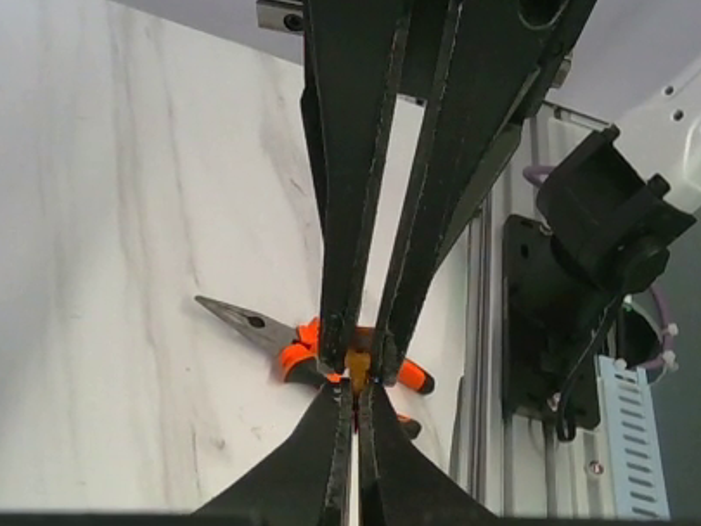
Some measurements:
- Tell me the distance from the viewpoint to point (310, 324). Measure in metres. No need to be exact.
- Around 0.43 m.
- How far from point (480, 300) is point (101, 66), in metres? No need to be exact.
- Around 0.37 m.
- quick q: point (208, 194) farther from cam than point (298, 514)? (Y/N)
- Y.
